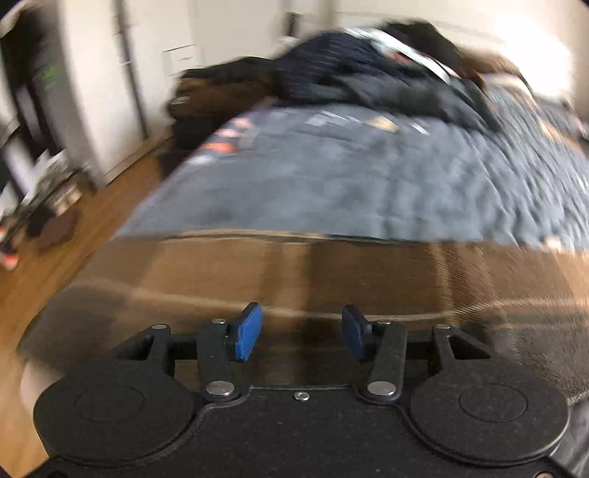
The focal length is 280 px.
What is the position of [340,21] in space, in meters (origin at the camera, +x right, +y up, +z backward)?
(0.244, 1.397, -1.304)

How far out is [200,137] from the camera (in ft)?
2.79

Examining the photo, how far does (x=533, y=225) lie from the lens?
0.810 ft

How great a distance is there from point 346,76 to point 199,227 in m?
0.44

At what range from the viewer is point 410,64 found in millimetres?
505

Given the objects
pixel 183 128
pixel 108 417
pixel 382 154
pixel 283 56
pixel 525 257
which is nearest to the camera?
pixel 108 417

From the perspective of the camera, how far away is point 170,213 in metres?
0.28

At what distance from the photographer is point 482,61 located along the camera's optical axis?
3.169ft

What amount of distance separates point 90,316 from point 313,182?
272 mm

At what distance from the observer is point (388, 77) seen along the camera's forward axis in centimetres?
49.2

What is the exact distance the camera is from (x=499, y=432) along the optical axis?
3.8 cm

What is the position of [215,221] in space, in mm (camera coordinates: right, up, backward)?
(-86, 22, -267)

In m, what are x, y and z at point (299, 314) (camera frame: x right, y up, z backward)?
(-0.001, -0.048, -0.181)

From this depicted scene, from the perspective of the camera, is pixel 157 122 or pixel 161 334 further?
pixel 157 122

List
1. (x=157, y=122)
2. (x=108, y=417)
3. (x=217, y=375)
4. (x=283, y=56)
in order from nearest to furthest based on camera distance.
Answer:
(x=108, y=417) < (x=217, y=375) < (x=283, y=56) < (x=157, y=122)

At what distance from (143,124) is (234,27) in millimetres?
995

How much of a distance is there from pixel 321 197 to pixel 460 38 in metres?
1.71

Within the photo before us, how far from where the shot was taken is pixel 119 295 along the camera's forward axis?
0.20 m

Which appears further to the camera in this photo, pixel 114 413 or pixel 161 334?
pixel 161 334

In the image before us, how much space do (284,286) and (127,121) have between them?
1.76 m

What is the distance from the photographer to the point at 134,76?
1244 millimetres

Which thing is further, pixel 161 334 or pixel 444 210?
pixel 444 210

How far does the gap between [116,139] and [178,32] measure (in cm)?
96.2
